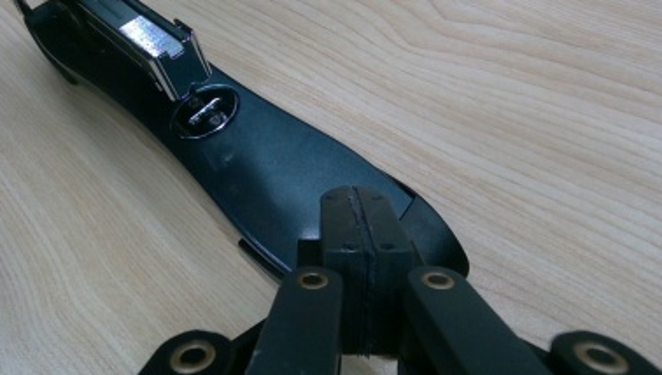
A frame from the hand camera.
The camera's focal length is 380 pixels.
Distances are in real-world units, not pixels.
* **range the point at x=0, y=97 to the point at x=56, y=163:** 6.6 cm
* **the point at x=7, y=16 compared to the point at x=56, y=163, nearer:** The point at x=56, y=163
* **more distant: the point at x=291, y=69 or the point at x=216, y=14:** The point at x=216, y=14
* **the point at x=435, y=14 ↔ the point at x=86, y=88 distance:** 17.6 cm
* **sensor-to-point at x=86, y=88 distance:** 18.4 cm
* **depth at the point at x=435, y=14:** 19.1 cm
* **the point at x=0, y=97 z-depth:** 18.7 cm
